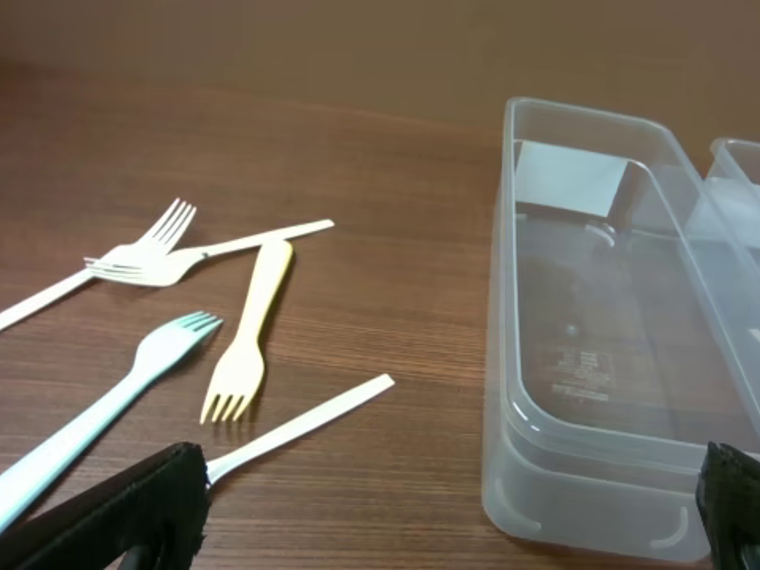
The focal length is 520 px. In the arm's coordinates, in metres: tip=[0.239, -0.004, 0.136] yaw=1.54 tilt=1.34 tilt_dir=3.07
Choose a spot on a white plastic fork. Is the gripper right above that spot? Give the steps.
White plastic fork: at (163, 235)
Spot straight below the gripper: below the image
Error right in the image ≈ -0.185 m
Error up in the image ≈ 0.248 m
Image right, in the arm's axes = (cos(yaw), sin(yaw)) = (cos(1.54), sin(1.54)) = (0.031, 1.000)
Image up, in the arm's axes = (-sin(yaw), cos(yaw)) = (-1.000, 0.031)
Move = error right * image right + error up * image up = -0.185 * (0.031, 1.000) + 0.248 * (-1.000, 0.031) = (-0.254, -0.177) m
Target = tip + move = (0.239, -0.004) + (-0.254, -0.177) = (-0.015, -0.181) m
Distance to move = sqrt((-0.254)^2 + (-0.177)^2) = 0.310 m
Lined up (within 0.02 m)? 0.310 >= 0.02, so no
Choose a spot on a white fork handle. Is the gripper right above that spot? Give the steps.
White fork handle: at (62, 287)
Spot straight below the gripper: below the image
Error right in the image ≈ -0.221 m
Error up in the image ≈ 0.189 m
Image right, in the arm's axes = (cos(yaw), sin(yaw)) = (cos(1.54), sin(1.54)) = (0.031, 1.000)
Image up, in the arm's axes = (-sin(yaw), cos(yaw)) = (-1.000, 0.031)
Move = error right * image right + error up * image up = -0.221 * (0.031, 1.000) + 0.189 * (-1.000, 0.031) = (-0.196, -0.215) m
Target = tip + move = (0.239, -0.004) + (-0.196, -0.215) = (0.043, -0.219) m
Distance to move = sqrt((-0.196)^2 + (-0.215)^2) = 0.291 m
Lined up (within 0.02 m)? 0.291 >= 0.02, so no
